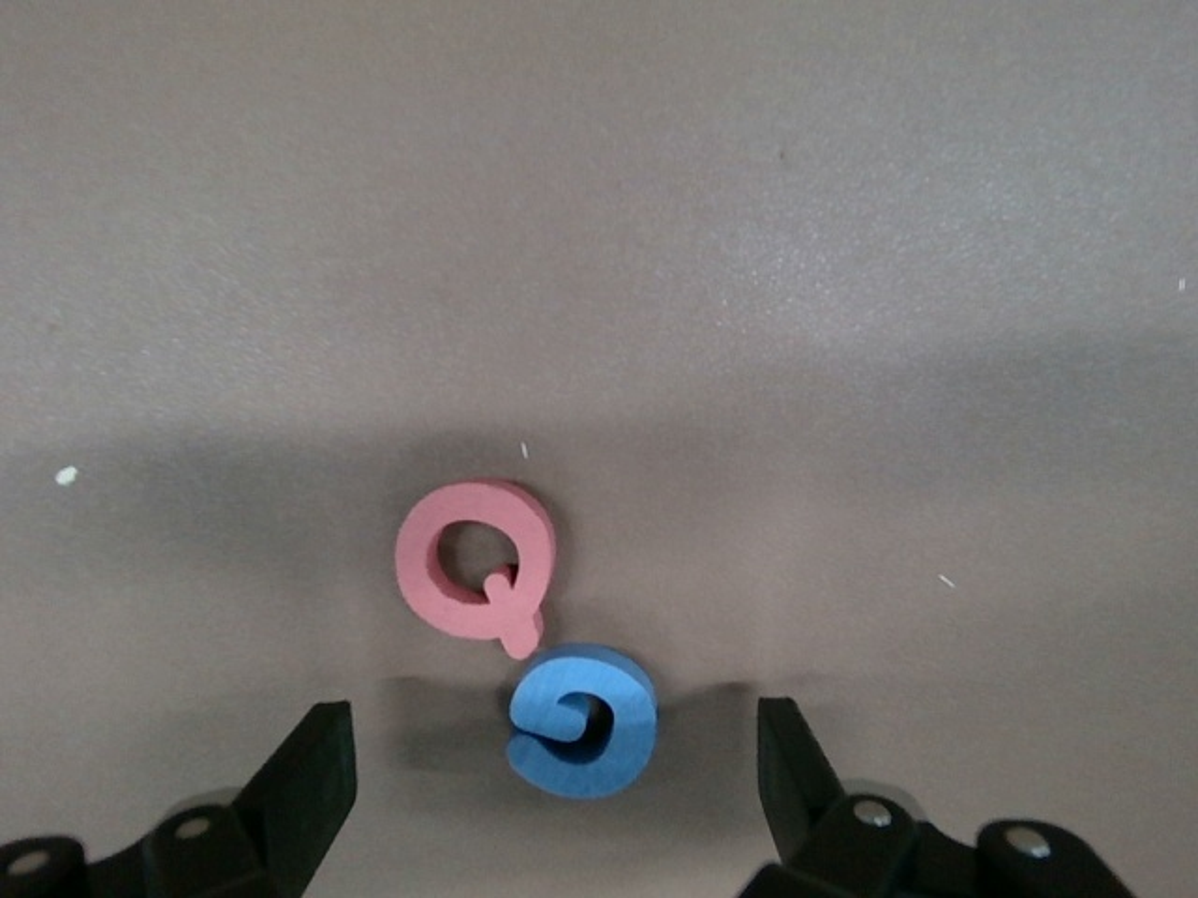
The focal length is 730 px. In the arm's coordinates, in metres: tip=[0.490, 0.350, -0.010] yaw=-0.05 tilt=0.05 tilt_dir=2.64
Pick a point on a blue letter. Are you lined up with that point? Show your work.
Blue letter: at (584, 721)
Spot straight below the gripper: (555, 715)
Error right in the picture ≈ 0.008 m
Error up in the picture ≈ 0.004 m
Picture right, in the arm's axes = (cos(yaw), sin(yaw)) = (cos(-0.05), sin(-0.05)) = (0.999, -0.050)
Picture up, in the arm's axes = (-sin(yaw), cos(yaw)) = (0.050, 0.999)
Move = error right * picture right + error up * picture up = 0.008 * (0.999, -0.050) + 0.004 * (0.050, 0.999) = (0.008, 0.004) m
Target = tip + move = (0.490, 0.350) + (0.008, 0.004) = (0.498, 0.354) m
Distance to move = sqrt(0.008^2 + 0.004^2) = 0.009 m
Lined up (within 0.02 m)? 0.009 < 0.02, so yes
